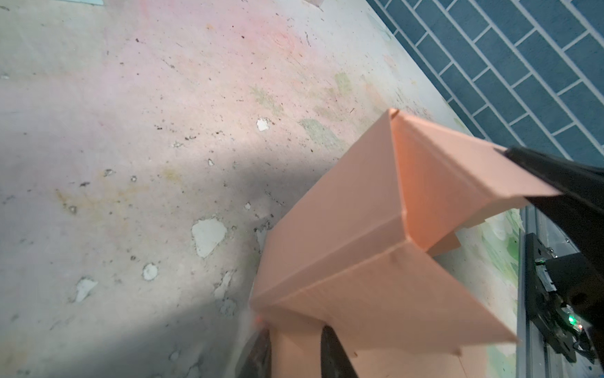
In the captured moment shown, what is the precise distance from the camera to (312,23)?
0.356 metres

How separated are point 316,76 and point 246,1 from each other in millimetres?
114

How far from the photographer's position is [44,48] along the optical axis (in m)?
0.132

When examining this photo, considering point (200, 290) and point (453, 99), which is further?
point (453, 99)

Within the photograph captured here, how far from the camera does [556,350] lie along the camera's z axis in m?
0.279

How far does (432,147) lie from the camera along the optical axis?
2.68 inches

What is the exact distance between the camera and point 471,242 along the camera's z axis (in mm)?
301

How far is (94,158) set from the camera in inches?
4.65

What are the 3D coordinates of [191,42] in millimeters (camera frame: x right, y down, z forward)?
(-93, -114, 199)

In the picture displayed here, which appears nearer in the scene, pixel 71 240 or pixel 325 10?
pixel 71 240

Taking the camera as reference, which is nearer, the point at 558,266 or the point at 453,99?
the point at 558,266

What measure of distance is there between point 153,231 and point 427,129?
12.8 centimetres

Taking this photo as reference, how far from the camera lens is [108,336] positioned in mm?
89

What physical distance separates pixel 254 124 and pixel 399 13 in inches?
25.67

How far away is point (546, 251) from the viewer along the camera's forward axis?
1.360 ft

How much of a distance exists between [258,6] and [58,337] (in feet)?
1.090

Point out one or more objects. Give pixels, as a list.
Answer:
- box (349, 228)

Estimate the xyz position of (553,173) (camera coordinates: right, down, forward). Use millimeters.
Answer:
(102, -6, 98)
